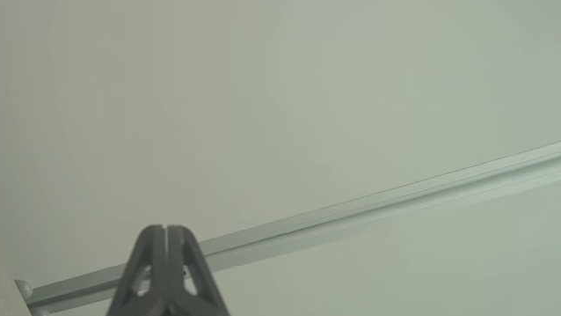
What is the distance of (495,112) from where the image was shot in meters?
0.79

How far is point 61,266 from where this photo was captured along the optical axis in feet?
2.13

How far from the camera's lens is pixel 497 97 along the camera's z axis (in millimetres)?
780

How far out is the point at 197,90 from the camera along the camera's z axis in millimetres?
645

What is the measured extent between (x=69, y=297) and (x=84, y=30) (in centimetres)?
44.3

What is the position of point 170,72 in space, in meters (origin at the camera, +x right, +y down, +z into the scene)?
(-0.159, -0.125, 0.625)

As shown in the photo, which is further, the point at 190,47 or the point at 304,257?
the point at 304,257

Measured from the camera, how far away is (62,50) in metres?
0.57

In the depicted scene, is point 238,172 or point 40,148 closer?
point 40,148

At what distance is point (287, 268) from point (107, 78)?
0.45 meters

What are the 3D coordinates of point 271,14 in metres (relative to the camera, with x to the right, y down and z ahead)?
(-0.017, -0.201, 0.647)

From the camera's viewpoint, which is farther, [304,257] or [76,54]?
[304,257]

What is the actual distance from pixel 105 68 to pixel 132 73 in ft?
0.13

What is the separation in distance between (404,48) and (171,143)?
14.63 inches

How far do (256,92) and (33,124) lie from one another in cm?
33.3

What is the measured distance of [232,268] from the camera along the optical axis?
760 millimetres

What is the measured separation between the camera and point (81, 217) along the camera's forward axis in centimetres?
63.8

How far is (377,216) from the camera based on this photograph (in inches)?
30.91

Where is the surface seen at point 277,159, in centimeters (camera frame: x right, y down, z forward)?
(-0.7, 0.3, 71.4)

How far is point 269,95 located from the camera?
26.76 inches

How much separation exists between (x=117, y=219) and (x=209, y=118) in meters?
0.22
